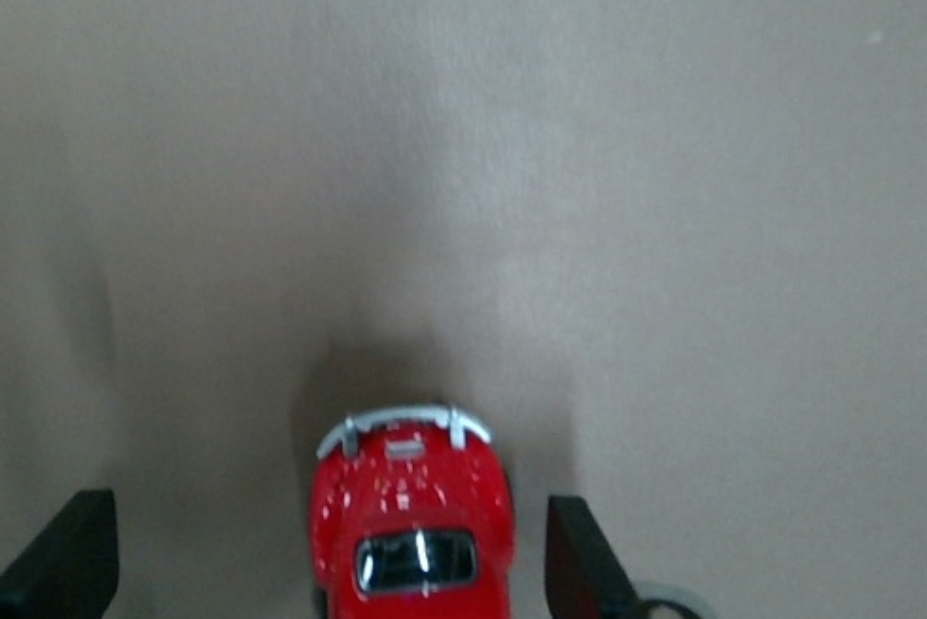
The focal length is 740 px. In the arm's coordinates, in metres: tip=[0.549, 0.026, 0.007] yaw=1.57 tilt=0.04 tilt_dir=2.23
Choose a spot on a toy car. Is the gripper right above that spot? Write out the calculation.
Toy car: at (413, 559)
Spot straight below the gripper: (338, 513)
Gap right in the image ≈ 0.014 m
Gap up in the image ≈ 0.003 m
Image right, in the arm's axes = (cos(yaw), sin(yaw)) = (cos(1.57), sin(1.57)) = (0.001, 1.000)
Image up, in the arm's axes = (-sin(yaw), cos(yaw)) = (-1.000, 0.001)
Move = gap right × image right + gap up × image up = 0.014 × (0.001, 1.000) + 0.003 × (-1.000, 0.001) = (-0.003, 0.014) m
Target = tip + move = (0.549, 0.026) + (-0.003, 0.014) = (0.546, 0.040) m
Distance to move = √((-0.003)² + 0.014²) = 0.014 m
Lined up (within 0.02 m)? 0.014 < 0.02, so yes
